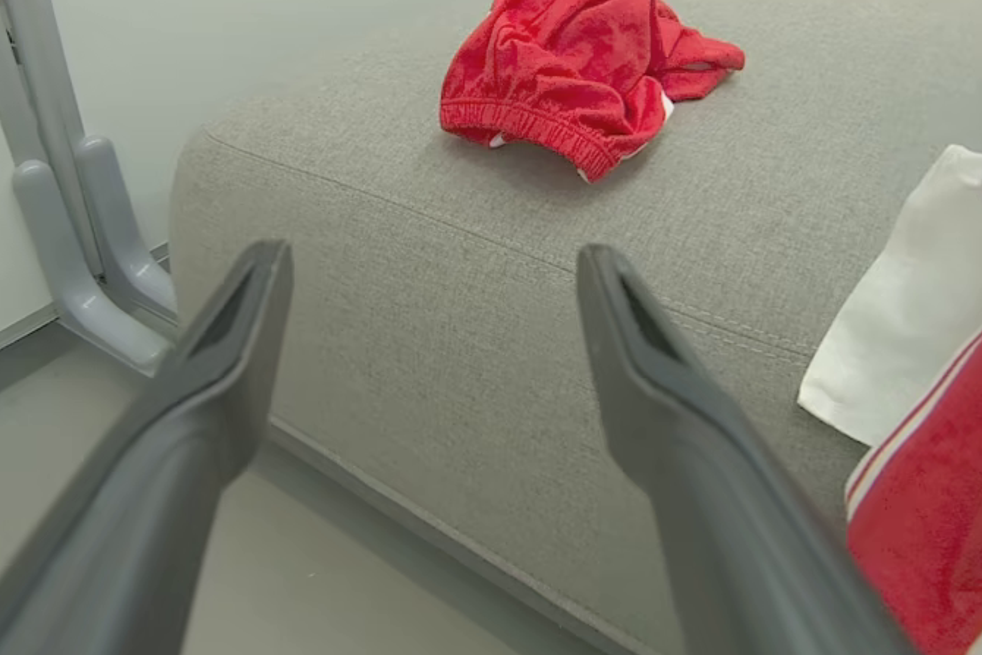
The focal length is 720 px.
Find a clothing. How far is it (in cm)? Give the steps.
Pixel: (578, 63)
Edges: (490, 14), (654, 135)
Size in the image = √((654 − 490)² + (135 − 14)²) = 204 px
True size ≈ 11.3 cm
Depth = focal length × true size ÷ size in the image = 720 × 11.3 ÷ 204 = 39.9 cm
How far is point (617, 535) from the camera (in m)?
0.375
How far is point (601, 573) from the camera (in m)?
0.398
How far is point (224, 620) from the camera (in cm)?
53.9
